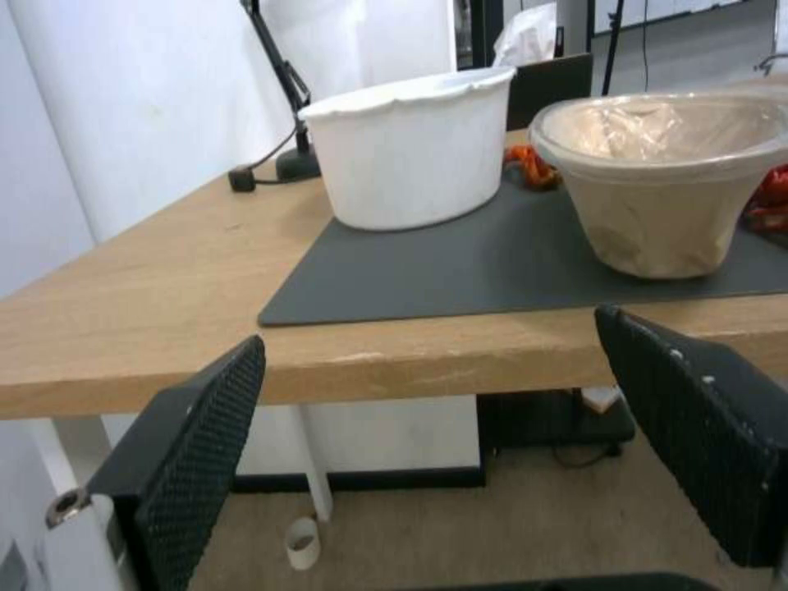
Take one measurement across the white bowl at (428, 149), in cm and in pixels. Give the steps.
Real span ~ 17.8 cm
Edges: (321, 170), (504, 136)
Apparent span = sqrt((504 - 321)**2 + (170 - 136)**2) = 186 px
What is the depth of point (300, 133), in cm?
69.0
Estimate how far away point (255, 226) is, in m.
0.473
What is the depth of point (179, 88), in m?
0.823
